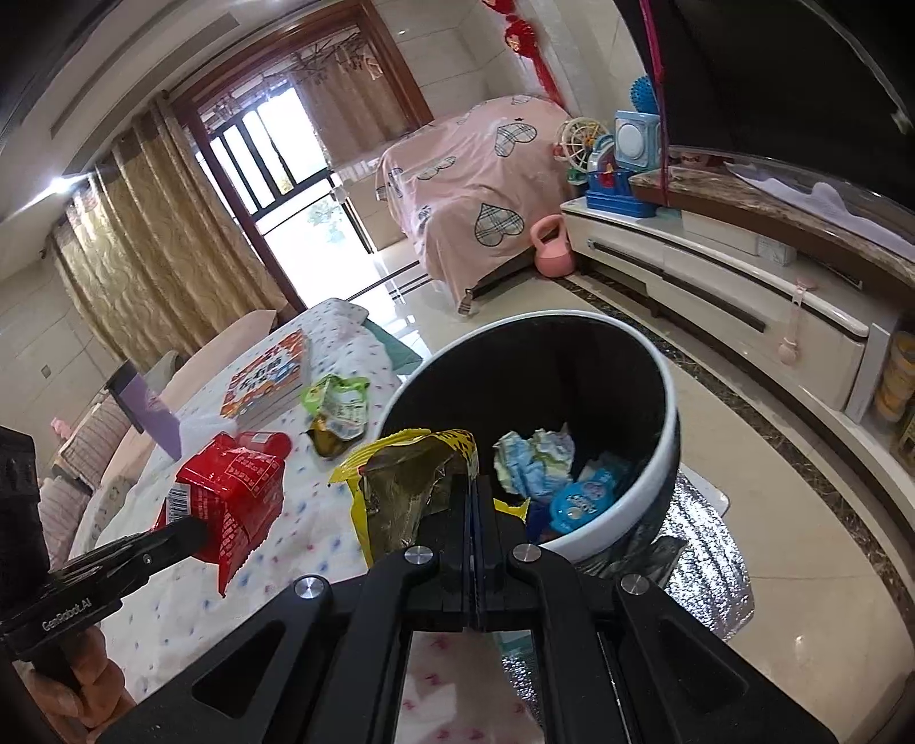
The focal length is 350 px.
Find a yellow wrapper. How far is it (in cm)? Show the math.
Pixel: (401, 487)
Endpoints: (351, 514), (477, 456)
Size in the image = √((477 − 351)² + (514 − 456)²) = 139 px
Real size ≈ 4.8 cm
Depth = focal length × real size / size in the image = 350 × 4.8 / 139 = 12.1 cm
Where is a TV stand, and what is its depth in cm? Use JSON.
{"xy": [744, 321], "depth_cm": 58.3}
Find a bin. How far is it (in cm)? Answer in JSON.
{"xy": [672, 452], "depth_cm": 15.1}
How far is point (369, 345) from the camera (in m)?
0.460
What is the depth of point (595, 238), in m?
1.072
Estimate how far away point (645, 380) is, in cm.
20.4
